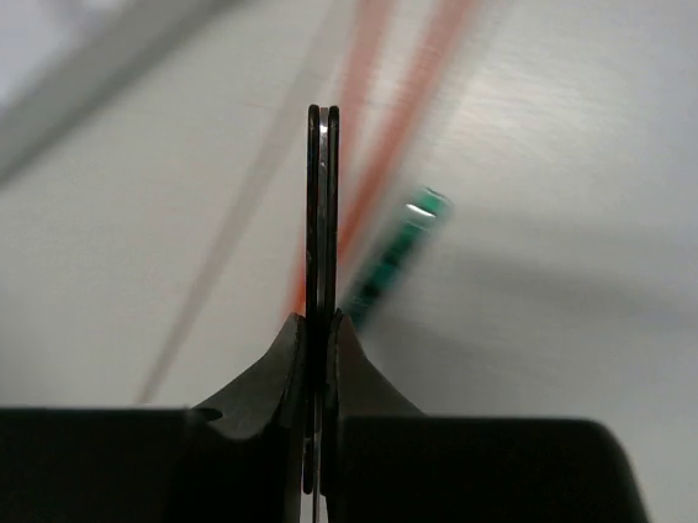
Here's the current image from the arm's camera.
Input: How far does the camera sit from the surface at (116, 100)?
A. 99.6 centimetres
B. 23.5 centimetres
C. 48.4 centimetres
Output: B. 23.5 centimetres
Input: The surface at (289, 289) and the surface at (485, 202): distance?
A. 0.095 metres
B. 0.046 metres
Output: A. 0.095 metres
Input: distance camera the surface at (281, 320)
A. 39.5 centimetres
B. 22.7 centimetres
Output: B. 22.7 centimetres
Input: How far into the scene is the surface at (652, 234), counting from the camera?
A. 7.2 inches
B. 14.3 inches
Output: A. 7.2 inches
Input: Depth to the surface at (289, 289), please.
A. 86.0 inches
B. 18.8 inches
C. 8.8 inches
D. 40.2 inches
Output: C. 8.8 inches
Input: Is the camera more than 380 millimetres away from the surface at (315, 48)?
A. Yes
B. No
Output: B. No
